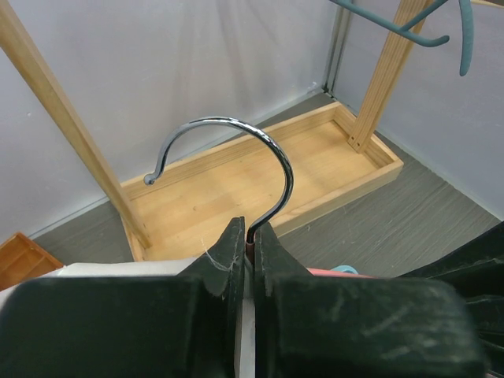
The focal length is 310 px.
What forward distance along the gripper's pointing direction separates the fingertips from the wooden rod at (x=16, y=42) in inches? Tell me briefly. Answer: 6.6 in in the pointing direction.
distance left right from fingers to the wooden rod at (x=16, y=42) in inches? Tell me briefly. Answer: For the wooden rod at (x=16, y=42): 7.5 in to the left.
